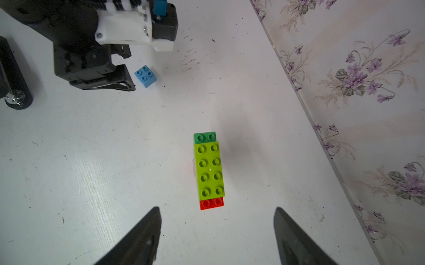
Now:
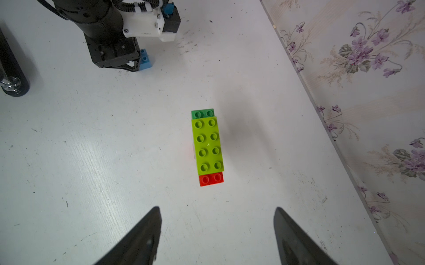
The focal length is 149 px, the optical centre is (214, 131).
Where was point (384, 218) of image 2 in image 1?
[381, 239]
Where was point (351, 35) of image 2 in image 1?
[347, 61]
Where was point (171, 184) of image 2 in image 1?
[170, 201]
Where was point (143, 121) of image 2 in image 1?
[144, 136]
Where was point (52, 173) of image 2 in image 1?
[49, 188]
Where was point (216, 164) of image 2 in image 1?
[217, 190]
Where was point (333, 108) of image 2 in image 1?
[329, 127]
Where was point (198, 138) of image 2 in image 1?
[201, 163]
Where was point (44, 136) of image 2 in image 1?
[44, 150]
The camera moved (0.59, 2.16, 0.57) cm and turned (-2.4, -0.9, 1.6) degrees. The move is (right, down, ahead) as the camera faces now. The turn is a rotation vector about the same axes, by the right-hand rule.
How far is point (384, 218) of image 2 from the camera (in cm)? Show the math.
Match in image 1: (381, 239)
Lens distortion: small, but non-square pixels can throw off triangulation
Estimated depth ≈ 39.2 cm
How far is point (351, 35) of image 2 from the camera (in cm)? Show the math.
Match in image 1: (347, 61)
Lens distortion: small, but non-square pixels can throw off triangulation
Estimated depth ≈ 30.9 cm
